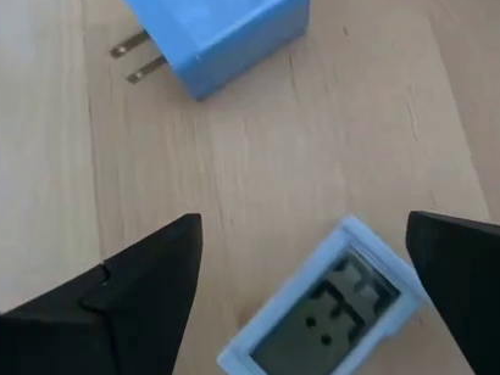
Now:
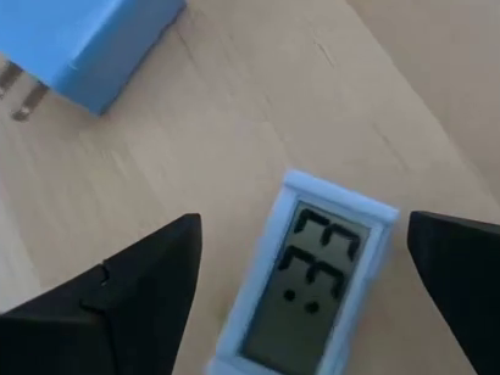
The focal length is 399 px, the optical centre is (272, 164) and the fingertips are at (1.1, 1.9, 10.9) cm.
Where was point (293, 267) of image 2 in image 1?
[322, 299]
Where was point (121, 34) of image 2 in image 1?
[244, 43]
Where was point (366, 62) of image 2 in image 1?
[445, 139]
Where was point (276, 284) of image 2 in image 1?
[302, 308]
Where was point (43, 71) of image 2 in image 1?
[173, 54]
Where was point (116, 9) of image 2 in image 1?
[251, 21]
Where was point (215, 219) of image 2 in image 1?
[266, 230]
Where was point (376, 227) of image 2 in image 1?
[406, 294]
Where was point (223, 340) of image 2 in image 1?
[240, 339]
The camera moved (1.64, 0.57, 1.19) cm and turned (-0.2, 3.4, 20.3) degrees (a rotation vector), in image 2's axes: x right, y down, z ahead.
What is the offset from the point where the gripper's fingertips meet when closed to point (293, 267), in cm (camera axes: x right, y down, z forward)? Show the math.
Same point in image 1: (322, 299)
Lens distortion: small
With the camera's turn undone = (322, 299) rotated by (0.2, -3.4, -20.3) degrees = (341, 275)
Shift in x = 341 - 293 = 48 px
Pixels from centre = 341 - 272 = 69 px
Depth = (focal length × move right - pixels from centre × move ahead) / shift = (399 × 1.64 - 69 × 1.19) / 48 = (654.36 - 82.11) / 48 = 572.25 / 48 = 11.9 cm
Right of the camera = (x - centre x) × depth / focal length = (293 - 272) × 11.9 / 399 = 0.6 cm
Down from the camera = (y - centre y) × depth / focal length = (267 - 164) × 11.9 / 399 = 3.1 cm
Offset = (right, down, depth) - fingertips = (0.6, 3.1, 11.9) - (1.1, 1.9, 10.9) = (-0.5, 1.2, 1.0) cm
Is that point where the fingertips would close? maybe
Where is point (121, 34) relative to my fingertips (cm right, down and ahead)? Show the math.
Same point in image 1: (244, 43)
Lens distortion: small
With the camera's turn undone = (244, 43) rotated by (0.2, -3.4, -20.3) degrees = (180, 62)
Shift in x = 180 - 121 = 59 px
Pixels from centre = 180 - 272 = -92 px
Depth = (focal length × move right - pixels from centre × move ahead) / shift = (399 × 1.64 - (-92) × 1.19) / 59 = (654.36 - (-109.48)) / 59 = 763.84 / 59 = 12.9 cm
Right of the camera = (x - centre x) × depth / focal length = (121 - 272) × 12.9 / 399 = -4.9 cm
Down from the camera = (y - centre y) × depth / focal length = (34 - 164) × 12.9 / 399 = -4.2 cm
Offset = (right, down, depth) - fingertips = (-4.9, -4.2, 12.9) - (1.1, 1.9, 10.9) = (-6.0, -6.1, 2.0) cm
Is that point where the fingertips would close? no
